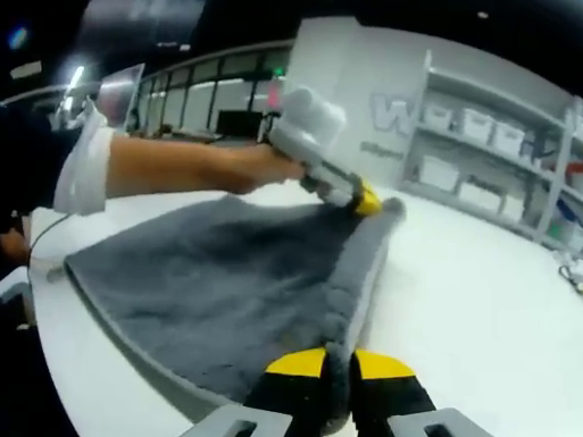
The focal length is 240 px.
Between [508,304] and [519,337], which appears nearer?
[519,337]

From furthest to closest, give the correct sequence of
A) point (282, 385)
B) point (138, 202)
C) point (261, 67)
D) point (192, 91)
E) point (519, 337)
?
point (192, 91) > point (261, 67) > point (138, 202) > point (519, 337) > point (282, 385)

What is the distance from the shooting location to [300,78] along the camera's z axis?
2.626 meters

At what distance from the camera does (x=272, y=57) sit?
11.171 ft

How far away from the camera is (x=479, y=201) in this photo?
1.832 m

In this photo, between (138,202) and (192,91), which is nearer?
(138,202)

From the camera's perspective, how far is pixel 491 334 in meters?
0.188

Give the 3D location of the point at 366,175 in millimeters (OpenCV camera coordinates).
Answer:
(867, -519, 2712)

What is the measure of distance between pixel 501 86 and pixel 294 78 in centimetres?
249.1

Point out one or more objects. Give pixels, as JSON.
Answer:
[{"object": "grey towel", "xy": [227, 287]}]

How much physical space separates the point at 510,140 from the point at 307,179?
7.190 ft

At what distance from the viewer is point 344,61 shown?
95.89 inches

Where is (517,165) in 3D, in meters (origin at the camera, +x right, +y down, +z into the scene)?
(2.430, -0.686, 1.740)

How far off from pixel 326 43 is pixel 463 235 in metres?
2.870

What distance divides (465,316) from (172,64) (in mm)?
6583

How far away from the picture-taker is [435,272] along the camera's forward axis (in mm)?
326

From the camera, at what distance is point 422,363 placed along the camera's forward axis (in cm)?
16.0

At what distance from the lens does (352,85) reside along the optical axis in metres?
2.512
